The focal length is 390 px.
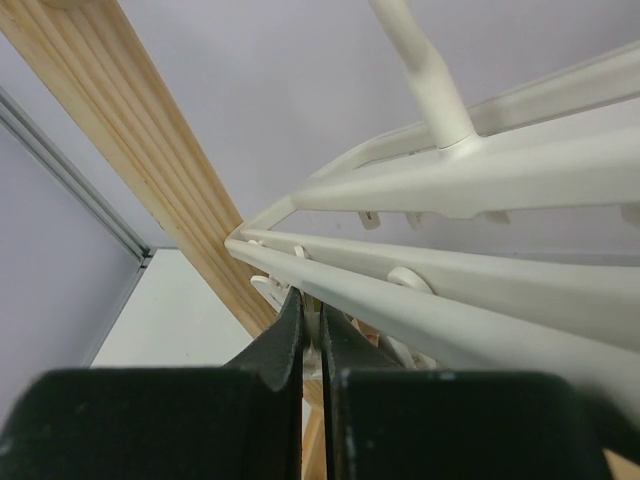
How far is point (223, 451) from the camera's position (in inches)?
1.21

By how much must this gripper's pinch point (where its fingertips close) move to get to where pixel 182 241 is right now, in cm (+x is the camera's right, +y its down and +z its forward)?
(-7.9, -2.0, 8.4)

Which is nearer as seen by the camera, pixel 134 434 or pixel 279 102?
pixel 134 434

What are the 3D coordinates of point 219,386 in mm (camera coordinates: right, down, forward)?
(-9, 13, 34)

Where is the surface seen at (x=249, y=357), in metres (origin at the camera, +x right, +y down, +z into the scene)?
(-0.015, 0.025, 0.083)

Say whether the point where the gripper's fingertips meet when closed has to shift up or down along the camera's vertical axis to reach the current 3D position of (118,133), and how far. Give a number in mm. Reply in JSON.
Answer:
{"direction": "up", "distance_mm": 71}

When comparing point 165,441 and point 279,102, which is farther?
point 279,102

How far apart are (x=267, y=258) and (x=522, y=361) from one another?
4.58 inches

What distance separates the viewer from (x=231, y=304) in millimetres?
286

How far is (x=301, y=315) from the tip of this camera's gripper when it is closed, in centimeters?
3.6

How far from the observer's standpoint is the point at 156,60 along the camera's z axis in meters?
0.52

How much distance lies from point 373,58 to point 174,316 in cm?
57.7

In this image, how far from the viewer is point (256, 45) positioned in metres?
0.48

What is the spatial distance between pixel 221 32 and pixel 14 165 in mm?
463

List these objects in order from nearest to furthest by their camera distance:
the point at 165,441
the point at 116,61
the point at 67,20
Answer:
the point at 165,441
the point at 67,20
the point at 116,61

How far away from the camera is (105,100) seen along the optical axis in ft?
0.56

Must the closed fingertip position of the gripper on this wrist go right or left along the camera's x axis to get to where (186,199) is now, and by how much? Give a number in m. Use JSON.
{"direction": "left", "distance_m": 0.074}

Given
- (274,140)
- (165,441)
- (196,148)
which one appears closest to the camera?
(165,441)

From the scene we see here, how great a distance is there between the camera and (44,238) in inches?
28.23

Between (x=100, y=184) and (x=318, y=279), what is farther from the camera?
(x=100, y=184)

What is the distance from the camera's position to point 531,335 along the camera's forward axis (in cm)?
6.9

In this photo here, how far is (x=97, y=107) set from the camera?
0.17 m

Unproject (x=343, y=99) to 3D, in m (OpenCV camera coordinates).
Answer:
(0.033, -0.184, 0.508)

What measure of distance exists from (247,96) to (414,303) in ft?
1.67

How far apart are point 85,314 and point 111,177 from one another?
11.57 inches

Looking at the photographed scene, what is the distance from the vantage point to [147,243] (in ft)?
2.98

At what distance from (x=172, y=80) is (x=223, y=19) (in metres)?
0.13
